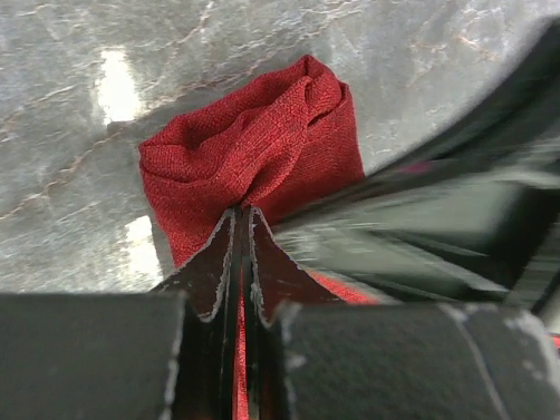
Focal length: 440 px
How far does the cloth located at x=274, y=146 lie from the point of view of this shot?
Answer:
Its depth is about 141 millimeters.
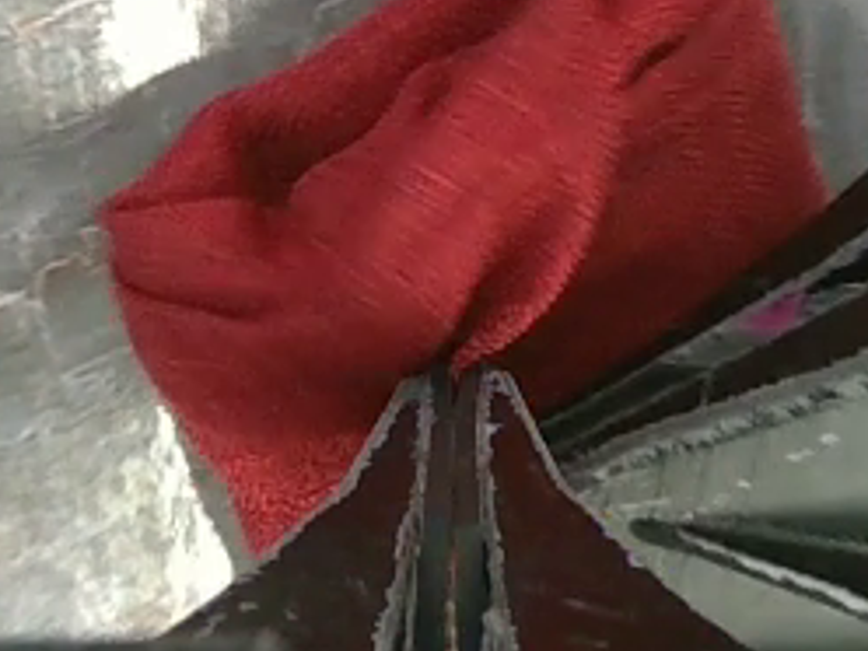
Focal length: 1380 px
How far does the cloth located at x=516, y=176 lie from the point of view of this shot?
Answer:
Its depth is about 139 millimeters.
